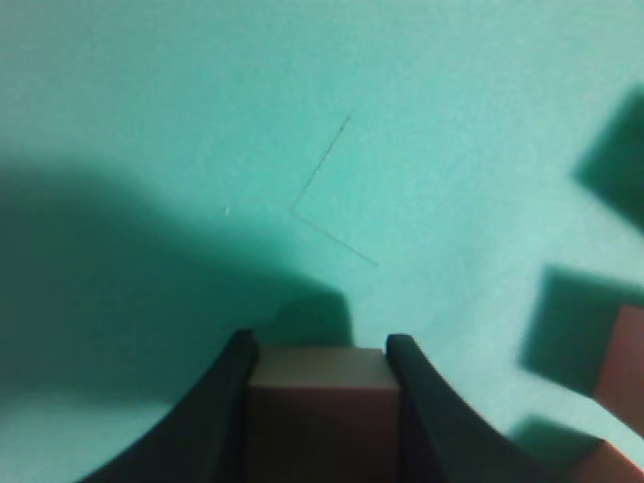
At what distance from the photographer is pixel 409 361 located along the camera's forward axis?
0.101 metres

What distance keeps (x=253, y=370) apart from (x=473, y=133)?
8.3 centimetres

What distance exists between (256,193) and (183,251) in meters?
0.024

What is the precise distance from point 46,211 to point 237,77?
6.0cm

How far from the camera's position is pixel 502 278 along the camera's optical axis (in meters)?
0.139

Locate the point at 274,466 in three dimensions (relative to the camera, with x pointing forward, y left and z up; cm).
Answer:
(9.6, 1.0, -4.7)

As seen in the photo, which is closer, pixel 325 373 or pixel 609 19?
pixel 325 373

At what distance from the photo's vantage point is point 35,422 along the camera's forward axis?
5.27 inches

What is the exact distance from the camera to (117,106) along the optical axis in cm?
12.5

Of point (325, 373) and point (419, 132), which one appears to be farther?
point (419, 132)

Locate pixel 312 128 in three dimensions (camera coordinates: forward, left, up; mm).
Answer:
(129, 3, 25)

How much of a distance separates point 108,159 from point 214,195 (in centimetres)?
2.8

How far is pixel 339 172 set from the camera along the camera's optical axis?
13.1 centimetres

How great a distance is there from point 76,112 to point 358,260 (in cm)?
8.2

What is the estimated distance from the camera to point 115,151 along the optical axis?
127mm

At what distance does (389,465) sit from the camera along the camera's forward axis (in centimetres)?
9.5

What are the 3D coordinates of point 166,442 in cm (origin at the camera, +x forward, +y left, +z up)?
(7.4, 2.3, -3.2)

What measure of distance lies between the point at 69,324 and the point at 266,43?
3.52 inches

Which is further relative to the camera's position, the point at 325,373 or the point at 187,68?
the point at 187,68

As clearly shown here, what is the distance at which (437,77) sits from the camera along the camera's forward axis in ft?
0.427

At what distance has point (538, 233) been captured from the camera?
0.138 m
